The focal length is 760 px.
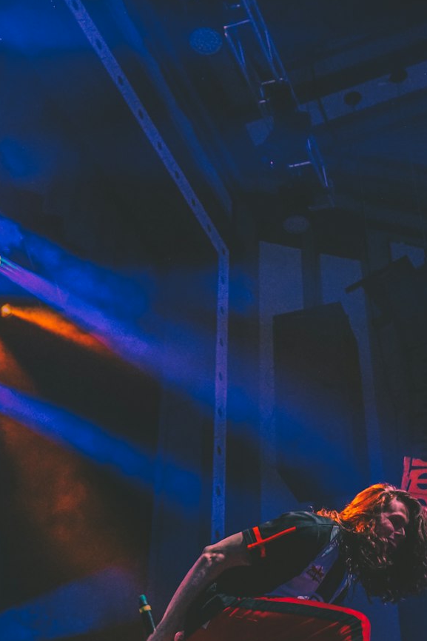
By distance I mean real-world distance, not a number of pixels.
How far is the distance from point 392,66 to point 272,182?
60.3 inches

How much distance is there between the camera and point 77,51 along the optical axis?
4.85m

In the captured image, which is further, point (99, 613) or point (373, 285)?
point (373, 285)

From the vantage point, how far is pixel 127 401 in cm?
578

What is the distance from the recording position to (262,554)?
2340 mm

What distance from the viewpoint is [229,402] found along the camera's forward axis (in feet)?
19.4

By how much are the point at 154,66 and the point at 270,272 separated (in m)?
2.27

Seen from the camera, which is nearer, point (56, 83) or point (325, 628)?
point (325, 628)

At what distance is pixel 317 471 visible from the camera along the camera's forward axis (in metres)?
5.44

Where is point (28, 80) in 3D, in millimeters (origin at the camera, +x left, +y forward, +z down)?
(1315, 5411, -1712)

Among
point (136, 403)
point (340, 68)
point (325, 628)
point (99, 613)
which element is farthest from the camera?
point (340, 68)

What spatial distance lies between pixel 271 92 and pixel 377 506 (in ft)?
13.6

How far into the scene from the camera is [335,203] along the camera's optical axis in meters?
7.61

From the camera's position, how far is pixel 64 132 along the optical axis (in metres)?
5.85

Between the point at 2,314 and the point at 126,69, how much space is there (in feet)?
7.27

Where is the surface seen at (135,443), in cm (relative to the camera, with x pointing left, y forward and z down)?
(57, 559, 89)

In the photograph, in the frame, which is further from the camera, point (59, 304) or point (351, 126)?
point (351, 126)

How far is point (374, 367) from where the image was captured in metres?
6.80

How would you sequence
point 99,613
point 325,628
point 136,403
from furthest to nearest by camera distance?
point 136,403 > point 99,613 > point 325,628

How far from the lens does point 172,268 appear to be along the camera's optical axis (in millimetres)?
6465

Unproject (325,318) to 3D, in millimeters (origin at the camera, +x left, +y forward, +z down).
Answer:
(-902, 6081, -16)

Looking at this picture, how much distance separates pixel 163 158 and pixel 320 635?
410 centimetres

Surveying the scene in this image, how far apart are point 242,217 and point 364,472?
272cm
